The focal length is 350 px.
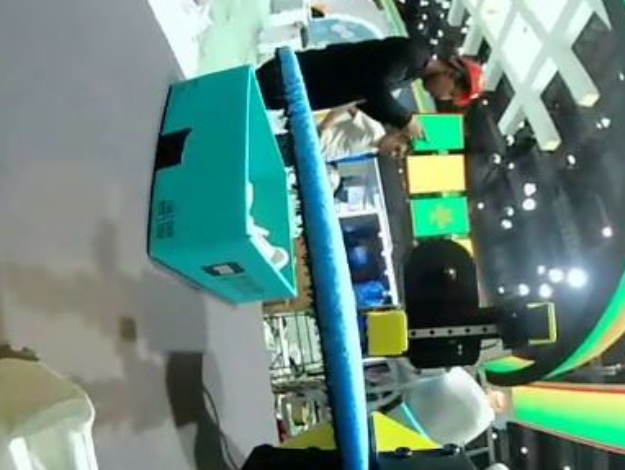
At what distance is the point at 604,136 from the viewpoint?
3.425 meters

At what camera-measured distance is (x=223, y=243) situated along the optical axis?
412 mm

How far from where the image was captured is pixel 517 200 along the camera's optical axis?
5.620m

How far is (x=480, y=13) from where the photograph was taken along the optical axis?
16.991ft

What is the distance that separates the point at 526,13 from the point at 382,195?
433.9 centimetres

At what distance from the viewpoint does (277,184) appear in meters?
0.832

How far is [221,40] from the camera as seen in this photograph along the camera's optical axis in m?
2.876

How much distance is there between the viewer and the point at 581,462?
3375mm

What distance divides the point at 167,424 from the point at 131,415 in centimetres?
7.6

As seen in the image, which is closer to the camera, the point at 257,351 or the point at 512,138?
the point at 257,351

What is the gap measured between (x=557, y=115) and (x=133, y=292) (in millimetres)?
6077

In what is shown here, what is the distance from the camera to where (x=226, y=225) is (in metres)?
0.410

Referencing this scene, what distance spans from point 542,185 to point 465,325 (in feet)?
19.873

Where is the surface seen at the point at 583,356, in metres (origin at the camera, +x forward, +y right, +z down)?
(3.648, 3.880, 1.649)

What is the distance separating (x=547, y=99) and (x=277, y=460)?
637.5 cm

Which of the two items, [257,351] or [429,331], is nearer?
[429,331]

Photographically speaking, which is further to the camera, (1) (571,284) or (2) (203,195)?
(1) (571,284)

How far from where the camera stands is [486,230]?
6445 millimetres

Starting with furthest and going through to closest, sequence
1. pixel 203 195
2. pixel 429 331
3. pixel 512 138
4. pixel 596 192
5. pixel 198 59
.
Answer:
pixel 512 138 → pixel 596 192 → pixel 198 59 → pixel 203 195 → pixel 429 331

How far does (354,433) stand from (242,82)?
521mm

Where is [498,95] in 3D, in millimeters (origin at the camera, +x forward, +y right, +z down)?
(5842, 3521, -2951)

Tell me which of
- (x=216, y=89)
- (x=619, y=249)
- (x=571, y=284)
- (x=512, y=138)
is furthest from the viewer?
(x=512, y=138)

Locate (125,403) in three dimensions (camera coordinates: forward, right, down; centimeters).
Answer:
(28.9, -20.2, 16.0)
